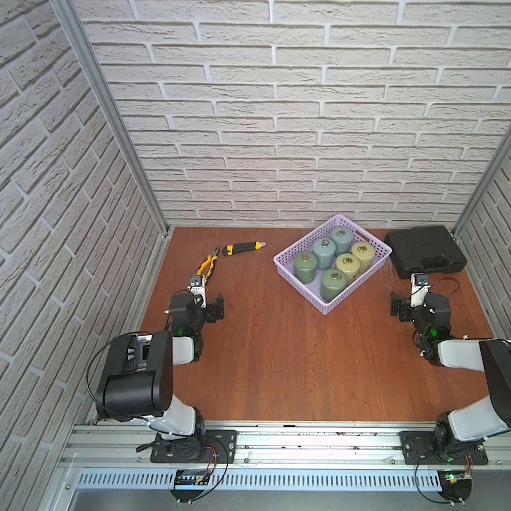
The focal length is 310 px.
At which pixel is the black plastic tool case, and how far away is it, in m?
(421, 250), 1.097 m
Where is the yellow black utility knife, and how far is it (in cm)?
(239, 246), 115.4 cm
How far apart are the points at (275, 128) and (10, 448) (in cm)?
98.1
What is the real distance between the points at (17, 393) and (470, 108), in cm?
131.1
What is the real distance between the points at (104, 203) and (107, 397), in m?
0.628
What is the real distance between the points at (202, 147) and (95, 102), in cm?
29.8
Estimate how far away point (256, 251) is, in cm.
115.6
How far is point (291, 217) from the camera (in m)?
1.231
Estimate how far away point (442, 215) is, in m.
1.219
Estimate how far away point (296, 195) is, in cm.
115.0
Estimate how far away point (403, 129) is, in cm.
95.0
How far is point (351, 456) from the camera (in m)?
0.755
